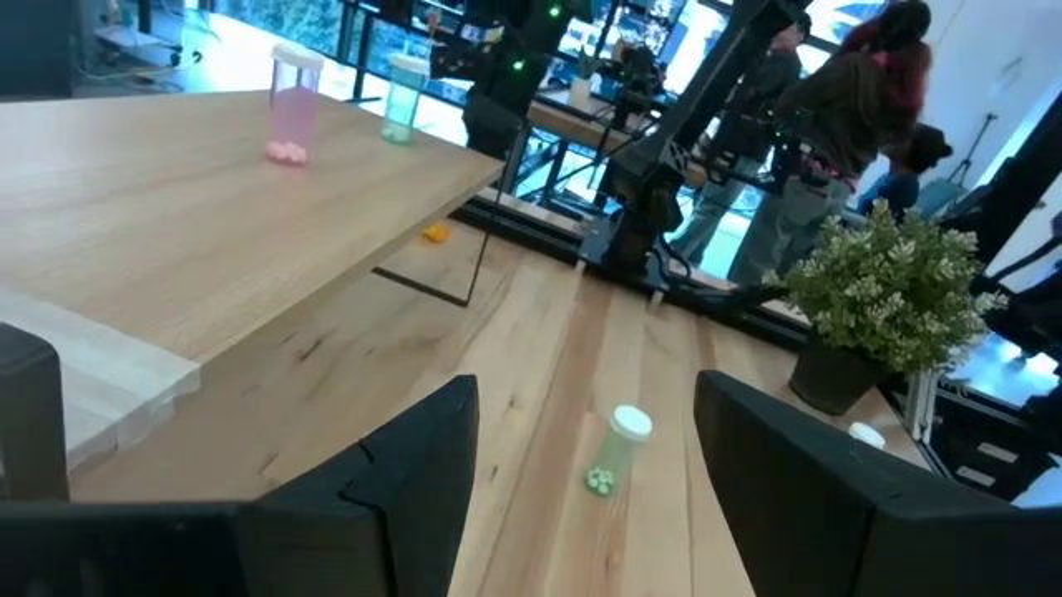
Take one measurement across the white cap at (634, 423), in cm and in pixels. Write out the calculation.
Actual size ~ 2.6 cm
Opposite edges: (613, 413), (650, 432)
Size in the image = sqrt((650 - 613)**2 + (432 - 413)**2) = 42 px
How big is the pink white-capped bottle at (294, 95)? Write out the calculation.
Actual size ~ 6.2 cm
Opposite edges: (290, 165), (298, 47)
Size in the image = sqrt((298 - 290)**2 + (165 - 47)**2) = 118 px
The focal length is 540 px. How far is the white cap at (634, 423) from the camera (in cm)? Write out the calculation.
Distance from the camera = focal length * actual size / size in the image = 540 * 2.6 / 42 = 33.4 cm
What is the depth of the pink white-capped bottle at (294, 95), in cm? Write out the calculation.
Distance from the camera = focal length * actual size / size in the image = 540 * 6.2 / 118 = 28.4 cm
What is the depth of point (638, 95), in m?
1.895
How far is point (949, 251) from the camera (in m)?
0.491
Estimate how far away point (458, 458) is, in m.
0.088
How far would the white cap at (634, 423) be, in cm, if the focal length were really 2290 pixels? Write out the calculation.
Distance from the camera = focal length * actual size / size in the image = 2290 * 2.6 / 42 = 141.8 cm
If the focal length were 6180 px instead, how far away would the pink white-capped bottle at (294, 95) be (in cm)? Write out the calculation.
Distance from the camera = focal length * actual size / size in the image = 6180 * 6.2 / 118 = 324.7 cm
